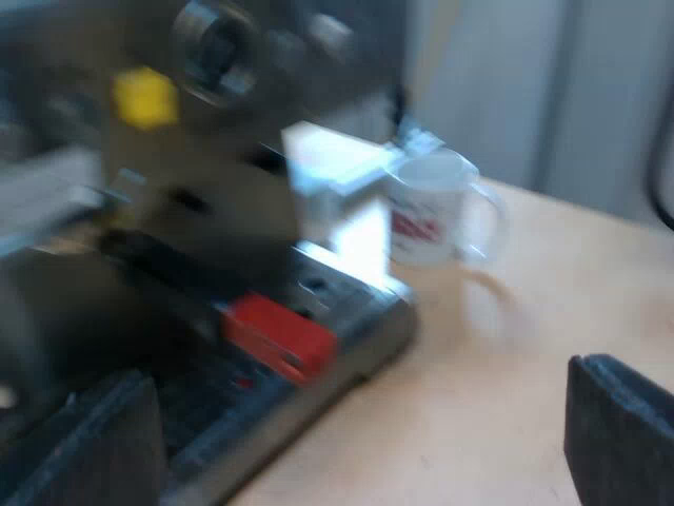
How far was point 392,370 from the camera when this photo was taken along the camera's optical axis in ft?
1.673

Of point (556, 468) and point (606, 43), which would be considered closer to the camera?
point (556, 468)

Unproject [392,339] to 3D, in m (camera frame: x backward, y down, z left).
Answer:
(-0.497, 0.055, -0.036)

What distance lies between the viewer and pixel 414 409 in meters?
0.475

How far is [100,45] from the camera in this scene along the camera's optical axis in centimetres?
25.6

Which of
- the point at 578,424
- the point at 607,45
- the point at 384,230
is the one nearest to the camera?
the point at 578,424

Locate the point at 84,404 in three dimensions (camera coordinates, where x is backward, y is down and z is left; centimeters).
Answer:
(-10.1, 2.1, 4.1)

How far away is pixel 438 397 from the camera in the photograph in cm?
48.4

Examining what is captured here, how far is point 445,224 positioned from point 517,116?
99.0 cm

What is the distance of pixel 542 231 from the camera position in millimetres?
677

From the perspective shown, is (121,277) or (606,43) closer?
(121,277)

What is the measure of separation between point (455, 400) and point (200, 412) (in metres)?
0.189

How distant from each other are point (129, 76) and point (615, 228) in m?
0.555

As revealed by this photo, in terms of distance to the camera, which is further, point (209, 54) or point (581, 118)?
point (581, 118)

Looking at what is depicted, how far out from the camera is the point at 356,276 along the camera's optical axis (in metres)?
0.525

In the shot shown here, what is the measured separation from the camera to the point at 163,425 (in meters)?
0.406

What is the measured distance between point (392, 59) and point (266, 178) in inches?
5.54

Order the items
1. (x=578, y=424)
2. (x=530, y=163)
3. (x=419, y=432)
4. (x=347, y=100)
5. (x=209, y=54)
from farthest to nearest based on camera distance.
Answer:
(x=530, y=163), (x=419, y=432), (x=347, y=100), (x=209, y=54), (x=578, y=424)

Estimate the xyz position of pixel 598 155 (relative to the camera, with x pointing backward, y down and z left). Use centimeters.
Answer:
(-137.3, -24.2, -54.0)

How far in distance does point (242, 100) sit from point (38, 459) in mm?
268

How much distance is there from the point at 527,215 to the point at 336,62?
39.1 centimetres

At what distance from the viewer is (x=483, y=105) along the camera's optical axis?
60.93 inches

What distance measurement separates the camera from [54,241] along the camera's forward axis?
10.88 inches
